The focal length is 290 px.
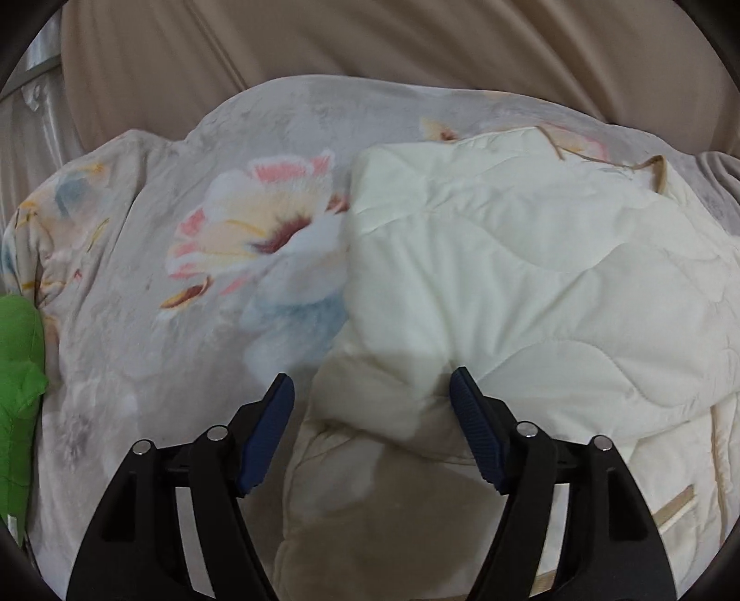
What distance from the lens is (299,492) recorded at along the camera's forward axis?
3.56 inches

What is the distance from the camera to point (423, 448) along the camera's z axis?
9.4 cm

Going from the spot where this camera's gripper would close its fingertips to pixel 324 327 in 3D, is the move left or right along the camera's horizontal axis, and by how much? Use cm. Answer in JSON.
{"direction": "left", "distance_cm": 2.6}

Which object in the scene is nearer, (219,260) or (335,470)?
(335,470)

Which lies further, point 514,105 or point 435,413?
point 514,105

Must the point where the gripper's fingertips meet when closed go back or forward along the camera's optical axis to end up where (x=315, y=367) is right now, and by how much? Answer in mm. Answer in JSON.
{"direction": "forward", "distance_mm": 21}

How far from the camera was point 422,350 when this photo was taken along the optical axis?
0.111 m

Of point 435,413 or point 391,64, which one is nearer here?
point 435,413

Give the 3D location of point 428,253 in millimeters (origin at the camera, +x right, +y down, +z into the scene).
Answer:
(28, -23, 132)

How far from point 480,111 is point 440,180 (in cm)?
25.5

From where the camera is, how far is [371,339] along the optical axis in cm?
11.8

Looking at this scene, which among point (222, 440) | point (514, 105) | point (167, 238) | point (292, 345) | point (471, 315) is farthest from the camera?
point (514, 105)

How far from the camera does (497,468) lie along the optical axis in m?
0.061

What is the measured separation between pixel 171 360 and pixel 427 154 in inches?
9.08

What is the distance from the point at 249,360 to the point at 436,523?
0.132m

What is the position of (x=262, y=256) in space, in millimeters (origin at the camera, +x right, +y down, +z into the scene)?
(-84, -35, 214)

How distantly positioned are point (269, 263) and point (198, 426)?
129 millimetres

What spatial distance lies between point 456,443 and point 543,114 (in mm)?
431

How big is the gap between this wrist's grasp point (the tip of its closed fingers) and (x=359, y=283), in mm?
44

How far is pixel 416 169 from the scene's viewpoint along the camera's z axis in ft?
0.571

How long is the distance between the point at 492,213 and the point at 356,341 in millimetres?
97

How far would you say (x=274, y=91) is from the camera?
32.2 centimetres

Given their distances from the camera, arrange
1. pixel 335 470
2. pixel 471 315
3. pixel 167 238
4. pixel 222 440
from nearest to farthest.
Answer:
pixel 222 440 → pixel 335 470 → pixel 471 315 → pixel 167 238

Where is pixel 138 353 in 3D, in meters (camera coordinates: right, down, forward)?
(-0.182, 0.042, 0.169)

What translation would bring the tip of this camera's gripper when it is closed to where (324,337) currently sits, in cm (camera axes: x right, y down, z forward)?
(-2.5, -1.4, 3.3)

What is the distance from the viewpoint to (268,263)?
0.209 metres

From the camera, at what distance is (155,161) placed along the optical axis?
36.7 centimetres
